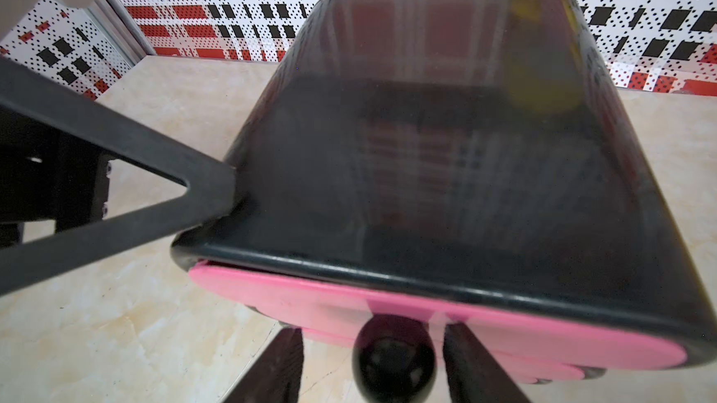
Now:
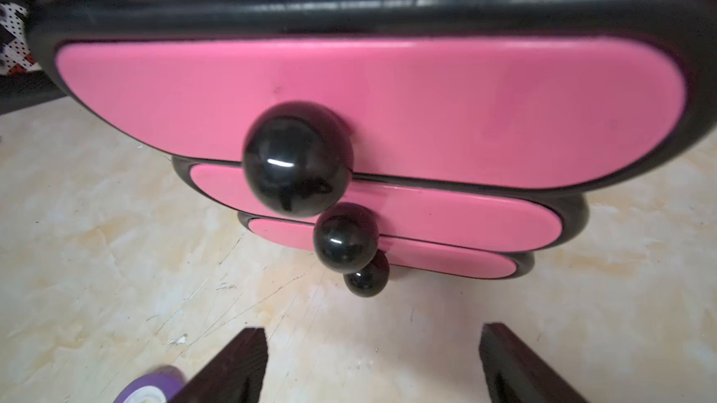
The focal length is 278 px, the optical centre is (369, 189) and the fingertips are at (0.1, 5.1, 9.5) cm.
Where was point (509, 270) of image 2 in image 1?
[535, 381]
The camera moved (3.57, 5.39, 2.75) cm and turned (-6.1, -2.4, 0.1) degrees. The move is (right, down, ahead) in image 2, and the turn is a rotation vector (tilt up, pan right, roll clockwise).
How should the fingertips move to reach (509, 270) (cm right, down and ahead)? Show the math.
Same point in image 1: (535, 381)
Lens distortion: small, but non-square pixels can throw off triangulation
Depth ~ 16.2 cm
Right of the camera ~ 8.2 cm
Down from the camera ~ 4.4 cm
From the fingertips = (right, down, depth) - fingertips = (8.2, 4.4, 16.2) - (0.1, 5.1, 9.5) = (8.1, -0.7, 6.7) cm
Is that point where the fingertips would close? no
